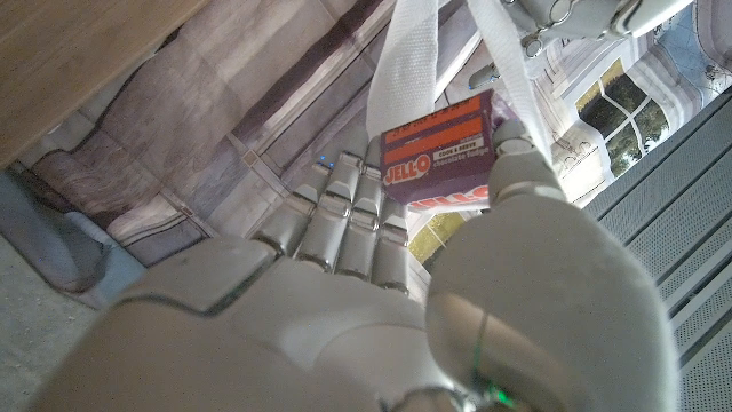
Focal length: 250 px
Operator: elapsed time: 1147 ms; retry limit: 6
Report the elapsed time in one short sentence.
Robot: The elapsed time is 1147 ms.
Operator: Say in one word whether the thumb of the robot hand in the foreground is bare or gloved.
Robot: bare
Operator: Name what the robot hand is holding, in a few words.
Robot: a purple Jell-O box
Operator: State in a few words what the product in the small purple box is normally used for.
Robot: making a chocolate dessert
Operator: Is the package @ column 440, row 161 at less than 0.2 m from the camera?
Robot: Yes
